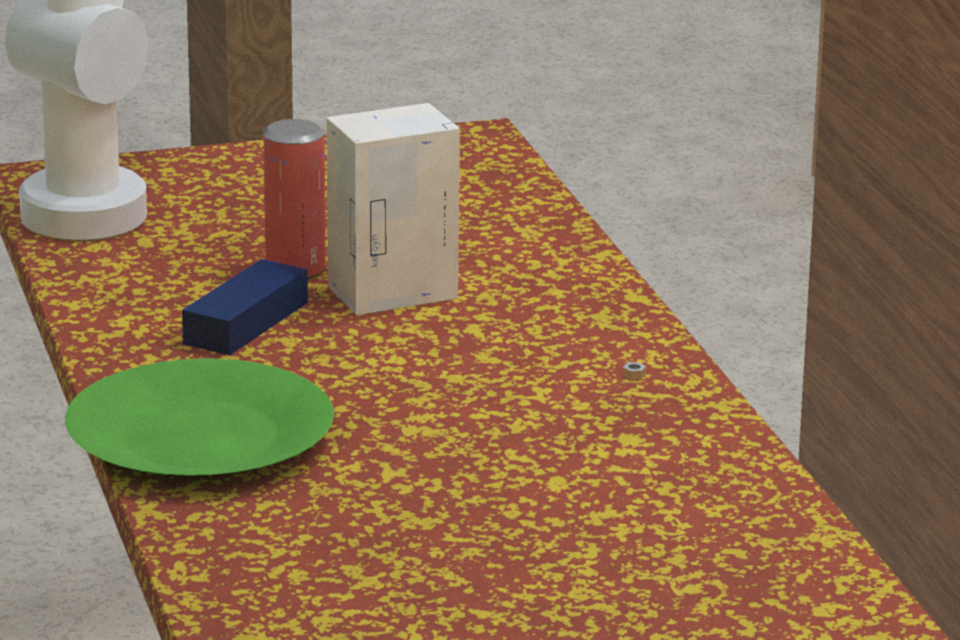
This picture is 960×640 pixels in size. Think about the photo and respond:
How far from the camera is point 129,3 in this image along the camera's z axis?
5534mm

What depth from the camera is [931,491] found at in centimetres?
309.7

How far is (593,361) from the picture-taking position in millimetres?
2644

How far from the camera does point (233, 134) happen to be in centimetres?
416.9

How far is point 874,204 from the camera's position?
316.1cm

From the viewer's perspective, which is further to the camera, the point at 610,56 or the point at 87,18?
the point at 610,56

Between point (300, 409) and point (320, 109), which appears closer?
point (300, 409)

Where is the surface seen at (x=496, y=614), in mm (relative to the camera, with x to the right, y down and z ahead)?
(12, 208, 2251)

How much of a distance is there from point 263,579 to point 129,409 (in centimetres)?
29.2

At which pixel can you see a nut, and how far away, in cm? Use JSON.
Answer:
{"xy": [634, 371], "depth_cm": 260.8}

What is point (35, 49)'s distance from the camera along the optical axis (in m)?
2.82

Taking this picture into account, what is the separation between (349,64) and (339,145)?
2578mm

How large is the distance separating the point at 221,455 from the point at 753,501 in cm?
41.1

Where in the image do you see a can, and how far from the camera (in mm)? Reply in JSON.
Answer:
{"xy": [295, 194], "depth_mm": 2754}

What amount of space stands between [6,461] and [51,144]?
1.12 meters

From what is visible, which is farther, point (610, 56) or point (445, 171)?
point (610, 56)

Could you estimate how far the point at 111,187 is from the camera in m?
2.88

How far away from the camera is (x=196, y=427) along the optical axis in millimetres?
2512

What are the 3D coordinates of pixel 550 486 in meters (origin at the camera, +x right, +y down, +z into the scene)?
(0.054, 0.127, 2.434)
